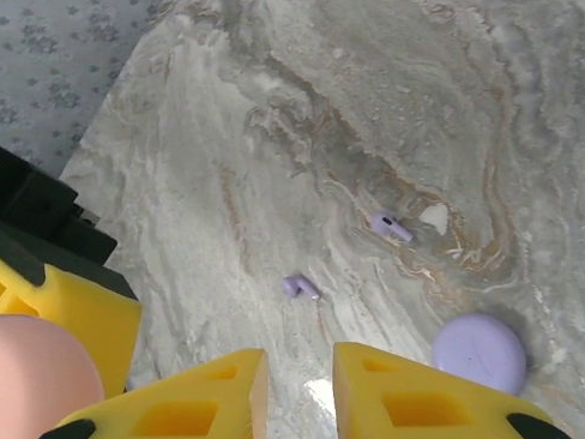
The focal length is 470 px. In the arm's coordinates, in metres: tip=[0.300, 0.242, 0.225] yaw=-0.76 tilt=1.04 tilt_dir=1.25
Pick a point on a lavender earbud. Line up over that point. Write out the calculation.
Lavender earbud: pixel (384, 223)
Where the gripper would land: (531, 391)
Offset right in the image ≈ -0.068 m
Offset up in the image ≈ 0.105 m
Image right, in the arm's axes = (cos(yaw), sin(yaw)) = (cos(-0.76), sin(-0.76)) = (0.725, -0.689)
Image up, in the arm's axes = (-sin(yaw), cos(yaw)) = (0.689, 0.725)
Move = offset right * image right + offset up * image up = -0.068 * (0.725, -0.689) + 0.105 * (0.689, 0.725) = (0.023, 0.123) m
Target = tip + move = (0.300, 0.242) + (0.023, 0.123) = (0.323, 0.365) m
Length of the move = sqrt(0.023^2 + 0.123^2) = 0.125 m
Lined up to begin with (within 0.02 m)? 0.125 >= 0.02, so no
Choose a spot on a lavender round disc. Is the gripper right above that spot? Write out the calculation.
Lavender round disc: pixel (477, 349)
Where the gripper would land: (531, 391)
Offset right in the image ≈ -0.018 m
Offset up in the image ≈ 0.020 m
Image right, in the arm's axes = (cos(yaw), sin(yaw)) = (cos(-0.76), sin(-0.76)) = (0.725, -0.689)
Image up, in the arm's axes = (-sin(yaw), cos(yaw)) = (0.689, 0.725)
Move = offset right * image right + offset up * image up = -0.018 * (0.725, -0.689) + 0.020 * (0.689, 0.725) = (0.001, 0.027) m
Target = tip + move = (0.300, 0.242) + (0.001, 0.027) = (0.301, 0.269) m
Length of the move = sqrt(0.001^2 + 0.027^2) = 0.027 m
Lined up (within 0.02 m)? 0.027 >= 0.02, so no
